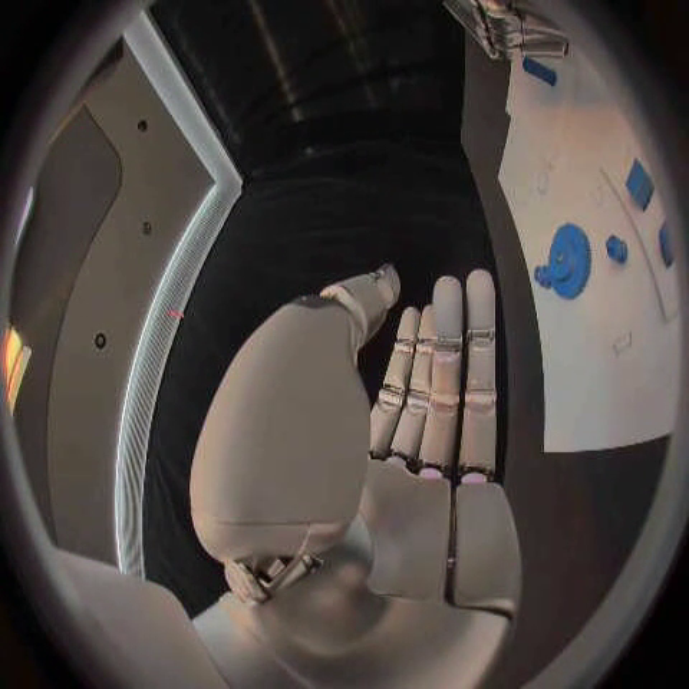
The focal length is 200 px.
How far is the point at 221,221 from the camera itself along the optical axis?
4.466 feet

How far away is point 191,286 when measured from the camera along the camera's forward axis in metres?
1.174

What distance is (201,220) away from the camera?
121.2 centimetres

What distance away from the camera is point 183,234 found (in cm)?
108.9

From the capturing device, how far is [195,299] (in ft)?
3.705

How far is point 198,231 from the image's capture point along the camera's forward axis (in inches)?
47.03

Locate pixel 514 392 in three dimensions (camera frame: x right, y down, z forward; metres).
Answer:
(0.268, 0.062, 0.240)

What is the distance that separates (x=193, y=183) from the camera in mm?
1119

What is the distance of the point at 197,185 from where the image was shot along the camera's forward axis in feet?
3.785

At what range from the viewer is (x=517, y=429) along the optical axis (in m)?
0.216
